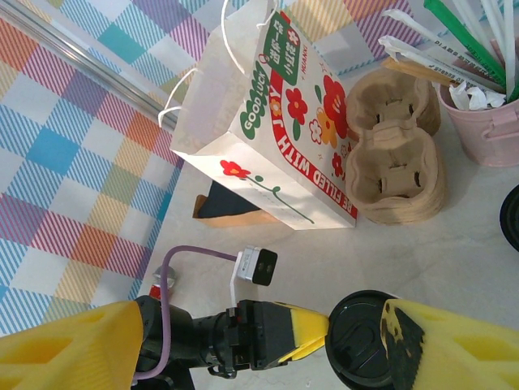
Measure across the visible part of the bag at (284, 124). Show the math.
Physical size ≈ 22.1 cm
Edge pixels: (241, 196), (323, 62)
Size in the image = √((323 − 241)² + (196 − 62)²) = 157 px
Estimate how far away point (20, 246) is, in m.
0.679
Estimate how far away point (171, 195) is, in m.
0.977
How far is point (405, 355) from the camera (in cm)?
7.9
